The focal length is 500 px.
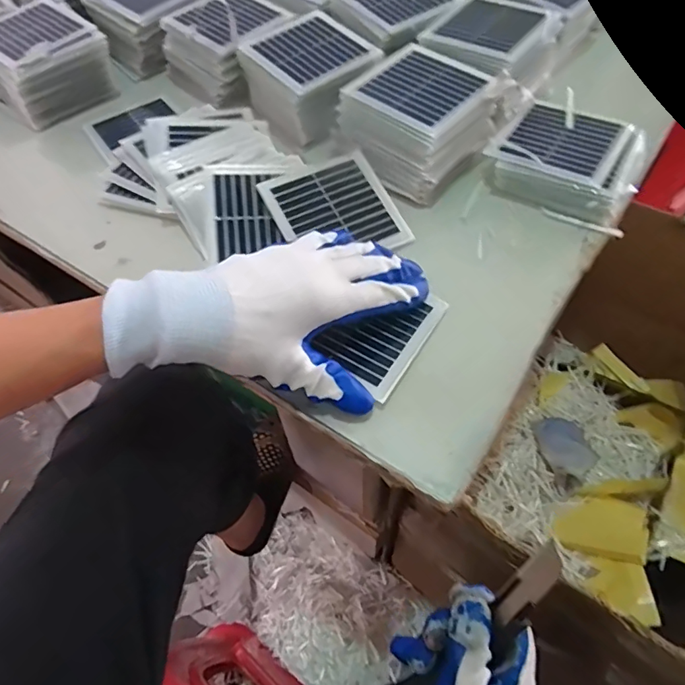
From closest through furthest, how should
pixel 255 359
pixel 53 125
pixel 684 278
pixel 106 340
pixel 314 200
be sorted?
pixel 106 340 < pixel 255 359 < pixel 314 200 < pixel 53 125 < pixel 684 278

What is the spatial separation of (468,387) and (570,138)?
24.0 cm

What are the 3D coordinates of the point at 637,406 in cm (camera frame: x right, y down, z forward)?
(49.6, 10.8, 84.1)

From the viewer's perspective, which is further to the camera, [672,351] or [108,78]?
[672,351]

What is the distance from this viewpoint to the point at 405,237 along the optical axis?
0.403 meters

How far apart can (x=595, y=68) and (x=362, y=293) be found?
42.4 cm

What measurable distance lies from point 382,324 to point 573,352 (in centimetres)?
77.2

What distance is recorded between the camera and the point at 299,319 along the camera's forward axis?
0.296m

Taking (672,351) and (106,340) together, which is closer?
(106,340)

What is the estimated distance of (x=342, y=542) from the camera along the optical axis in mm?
991

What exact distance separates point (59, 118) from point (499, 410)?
52.6 centimetres

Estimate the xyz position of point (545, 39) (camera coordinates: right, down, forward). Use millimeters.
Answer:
(182, -273, 451)

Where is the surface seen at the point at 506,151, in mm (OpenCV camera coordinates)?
(137, -159, 418)

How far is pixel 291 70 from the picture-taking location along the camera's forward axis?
442mm

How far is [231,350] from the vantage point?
28.1 centimetres

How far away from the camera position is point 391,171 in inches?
16.68

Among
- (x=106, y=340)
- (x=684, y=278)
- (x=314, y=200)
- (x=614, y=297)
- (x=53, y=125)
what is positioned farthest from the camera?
(x=614, y=297)

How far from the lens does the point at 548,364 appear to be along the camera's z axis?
34.71 inches

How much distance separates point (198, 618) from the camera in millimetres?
955

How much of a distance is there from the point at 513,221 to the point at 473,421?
0.600 ft

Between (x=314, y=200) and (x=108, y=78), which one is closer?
(x=314, y=200)

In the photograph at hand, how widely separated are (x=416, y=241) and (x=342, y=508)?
0.472 m

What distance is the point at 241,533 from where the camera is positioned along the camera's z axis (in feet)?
2.233
